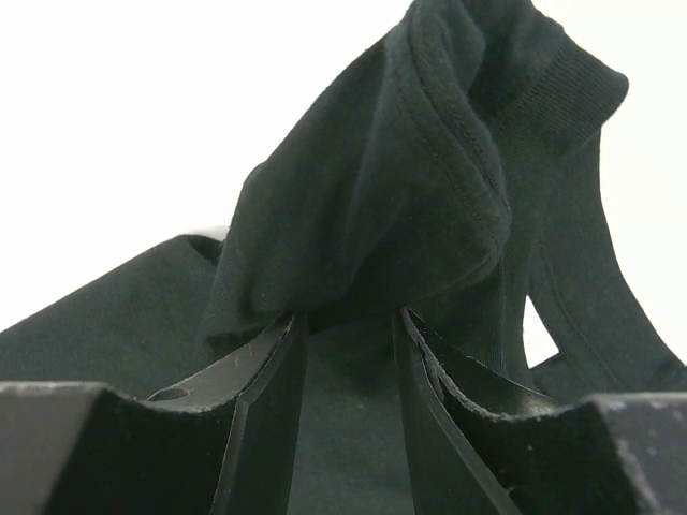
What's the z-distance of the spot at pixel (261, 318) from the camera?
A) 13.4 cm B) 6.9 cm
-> A)
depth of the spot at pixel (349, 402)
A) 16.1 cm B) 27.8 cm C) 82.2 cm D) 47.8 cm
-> A)
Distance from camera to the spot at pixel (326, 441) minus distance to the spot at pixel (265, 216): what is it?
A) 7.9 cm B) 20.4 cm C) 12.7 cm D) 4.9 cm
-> D)
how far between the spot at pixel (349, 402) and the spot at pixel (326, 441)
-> 2.1 cm
